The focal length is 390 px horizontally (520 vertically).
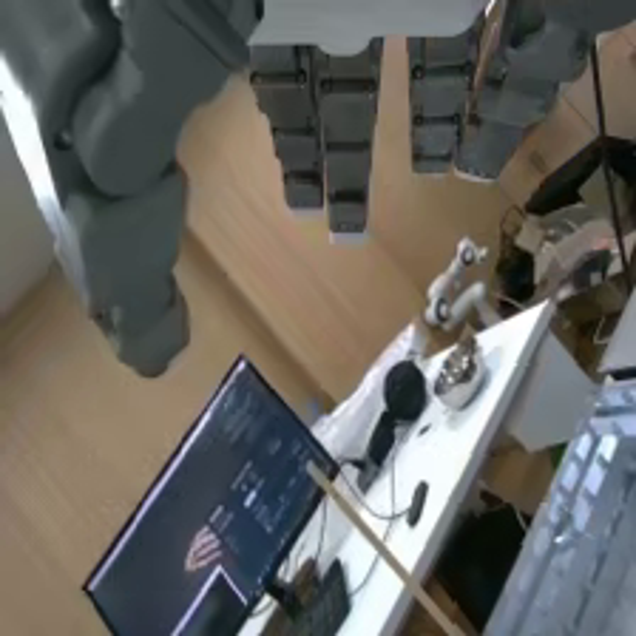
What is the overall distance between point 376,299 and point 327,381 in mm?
538

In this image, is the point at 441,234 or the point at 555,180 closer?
the point at 555,180

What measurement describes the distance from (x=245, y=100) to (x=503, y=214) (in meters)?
2.219

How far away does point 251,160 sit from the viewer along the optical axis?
2763 mm

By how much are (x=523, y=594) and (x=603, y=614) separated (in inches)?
2.24

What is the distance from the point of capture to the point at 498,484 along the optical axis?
184.7cm

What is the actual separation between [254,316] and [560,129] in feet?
8.029

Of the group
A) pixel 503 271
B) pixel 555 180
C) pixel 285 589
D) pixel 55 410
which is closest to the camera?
pixel 285 589

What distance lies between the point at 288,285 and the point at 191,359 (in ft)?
2.528

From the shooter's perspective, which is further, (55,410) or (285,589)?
(55,410)

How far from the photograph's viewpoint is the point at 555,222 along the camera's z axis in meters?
2.367

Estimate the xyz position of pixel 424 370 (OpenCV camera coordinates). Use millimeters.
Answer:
(292, 117, 1111)

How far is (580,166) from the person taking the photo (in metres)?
2.005

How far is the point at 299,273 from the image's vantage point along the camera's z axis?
264.2 centimetres

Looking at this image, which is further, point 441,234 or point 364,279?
point 441,234

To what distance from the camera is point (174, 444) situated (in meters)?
2.583

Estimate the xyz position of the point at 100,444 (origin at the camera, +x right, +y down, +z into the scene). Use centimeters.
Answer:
(-143.9, 62.8, 251.1)

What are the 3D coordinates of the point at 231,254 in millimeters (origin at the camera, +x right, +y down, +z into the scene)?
(-617, -318, 2647)

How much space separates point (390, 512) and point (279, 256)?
202.9 centimetres

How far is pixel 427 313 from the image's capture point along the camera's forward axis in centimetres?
266.3

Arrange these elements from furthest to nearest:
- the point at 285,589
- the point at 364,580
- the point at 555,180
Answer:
the point at 555,180
the point at 285,589
the point at 364,580

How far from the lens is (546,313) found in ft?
2.297

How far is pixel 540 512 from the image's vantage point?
12.99 inches
